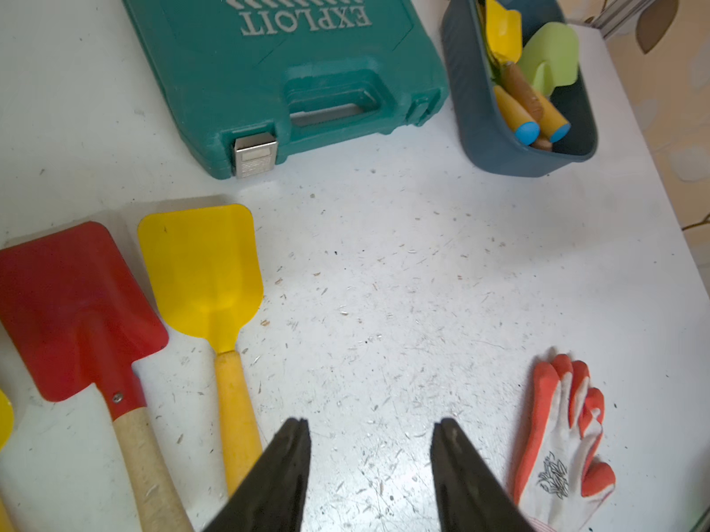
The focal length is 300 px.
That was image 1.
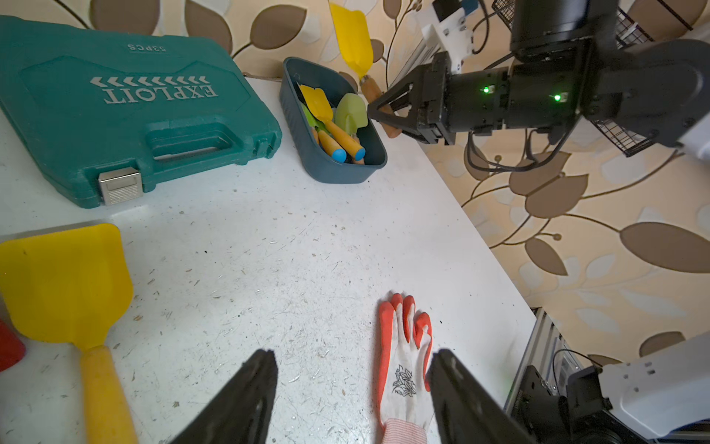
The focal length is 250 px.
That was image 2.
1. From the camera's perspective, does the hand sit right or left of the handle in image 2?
right
